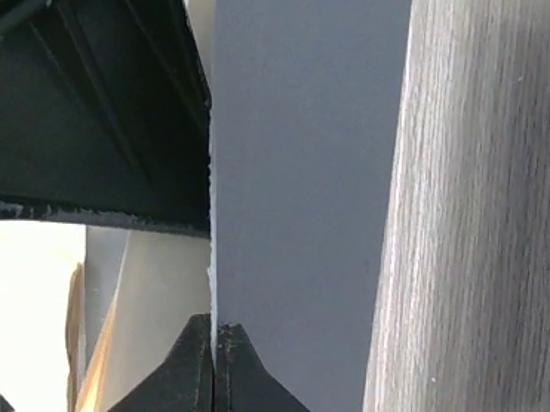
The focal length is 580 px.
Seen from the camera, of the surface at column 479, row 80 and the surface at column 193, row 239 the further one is the surface at column 479, row 80.
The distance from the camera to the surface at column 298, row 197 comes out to 17.2 centimeters.
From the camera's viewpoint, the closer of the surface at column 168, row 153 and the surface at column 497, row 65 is the surface at column 168, row 153.
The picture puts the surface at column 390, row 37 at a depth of 20.6 centimeters.
